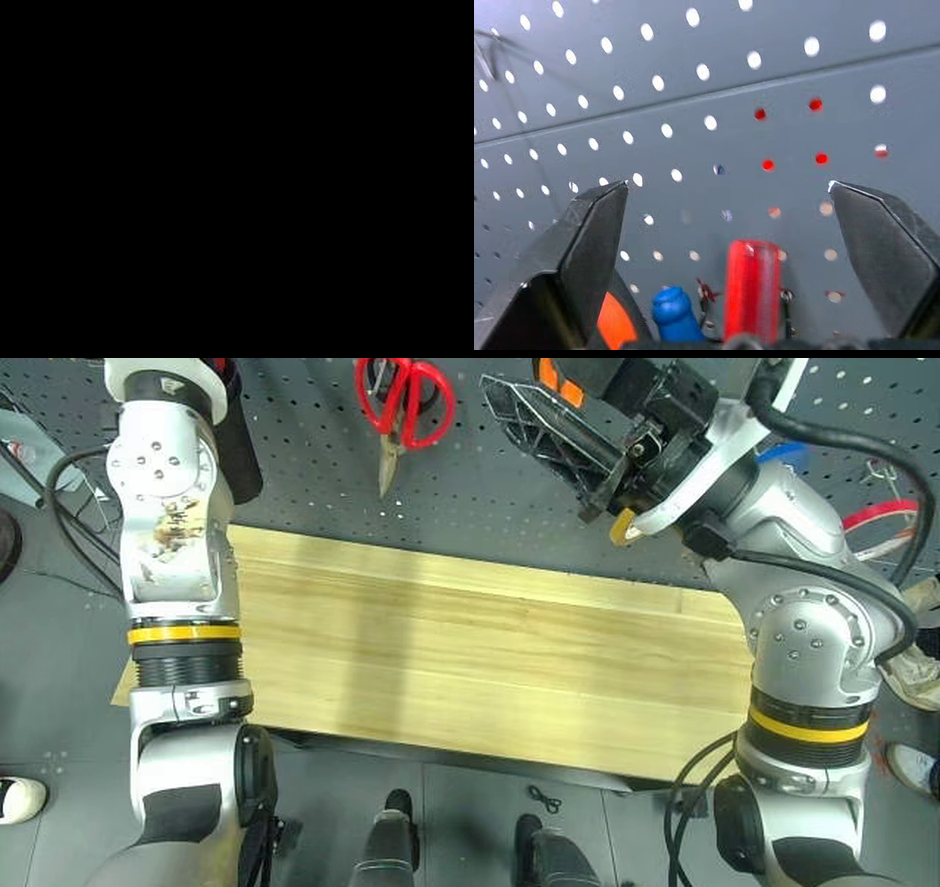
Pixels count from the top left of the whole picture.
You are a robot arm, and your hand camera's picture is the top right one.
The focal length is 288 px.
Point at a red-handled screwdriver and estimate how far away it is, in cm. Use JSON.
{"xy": [753, 288], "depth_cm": 14.5}
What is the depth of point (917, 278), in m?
0.063
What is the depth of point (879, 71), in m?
0.124
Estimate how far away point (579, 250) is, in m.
0.066
